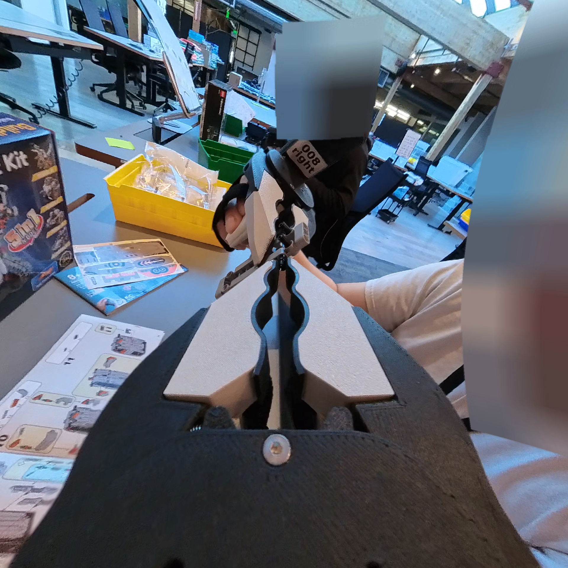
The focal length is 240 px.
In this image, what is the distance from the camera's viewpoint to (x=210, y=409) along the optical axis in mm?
62

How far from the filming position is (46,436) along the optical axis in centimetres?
26.1

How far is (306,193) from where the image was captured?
26.2 centimetres

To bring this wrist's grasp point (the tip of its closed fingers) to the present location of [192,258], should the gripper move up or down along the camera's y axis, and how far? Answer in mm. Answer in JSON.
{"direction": "up", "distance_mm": 46}

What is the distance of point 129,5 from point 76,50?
13.635 feet

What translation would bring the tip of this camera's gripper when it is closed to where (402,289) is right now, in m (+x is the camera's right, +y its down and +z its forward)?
(0.207, 0.024, 0.262)

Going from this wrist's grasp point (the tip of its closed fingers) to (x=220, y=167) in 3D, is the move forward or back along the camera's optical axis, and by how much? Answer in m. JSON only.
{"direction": "forward", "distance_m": 0.671}

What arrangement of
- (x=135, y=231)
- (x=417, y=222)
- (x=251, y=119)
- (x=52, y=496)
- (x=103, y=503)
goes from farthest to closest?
(x=417, y=222), (x=251, y=119), (x=135, y=231), (x=52, y=496), (x=103, y=503)

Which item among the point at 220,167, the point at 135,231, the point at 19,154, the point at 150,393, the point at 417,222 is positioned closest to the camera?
the point at 150,393

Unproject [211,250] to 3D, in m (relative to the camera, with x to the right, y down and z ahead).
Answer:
(-0.189, -0.088, 0.624)

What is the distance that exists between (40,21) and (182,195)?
122.67 inches

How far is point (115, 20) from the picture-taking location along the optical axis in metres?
3.921

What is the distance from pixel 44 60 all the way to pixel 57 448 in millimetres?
6268

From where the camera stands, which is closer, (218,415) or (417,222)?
(218,415)

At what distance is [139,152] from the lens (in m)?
0.857

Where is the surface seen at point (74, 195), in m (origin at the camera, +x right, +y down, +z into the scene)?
(-0.519, -0.219, 0.590)

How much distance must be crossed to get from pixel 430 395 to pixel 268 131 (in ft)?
5.202

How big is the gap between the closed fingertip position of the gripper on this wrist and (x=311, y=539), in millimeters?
127

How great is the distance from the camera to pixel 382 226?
381.7cm

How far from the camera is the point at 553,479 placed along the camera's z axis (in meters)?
0.217

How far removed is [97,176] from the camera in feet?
2.262

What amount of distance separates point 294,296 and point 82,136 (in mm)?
3398

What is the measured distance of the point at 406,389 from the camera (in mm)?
66

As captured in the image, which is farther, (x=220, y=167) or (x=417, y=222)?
(x=417, y=222)

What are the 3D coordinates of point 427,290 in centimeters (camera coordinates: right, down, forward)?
(23.7, 1.1, 39.4)

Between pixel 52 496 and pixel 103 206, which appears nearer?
pixel 52 496

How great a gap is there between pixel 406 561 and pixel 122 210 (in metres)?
0.687
